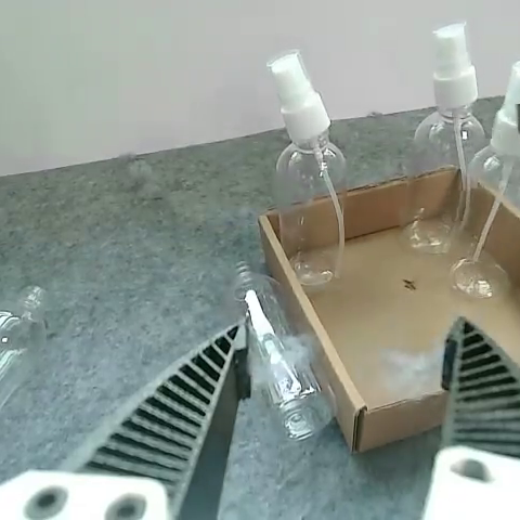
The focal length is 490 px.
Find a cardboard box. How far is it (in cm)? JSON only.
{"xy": [391, 306], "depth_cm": 30.8}
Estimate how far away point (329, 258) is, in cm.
33.6
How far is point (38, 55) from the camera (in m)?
0.391
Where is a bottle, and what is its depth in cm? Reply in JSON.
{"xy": [310, 189], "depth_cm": 28.2}
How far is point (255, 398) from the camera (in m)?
0.266
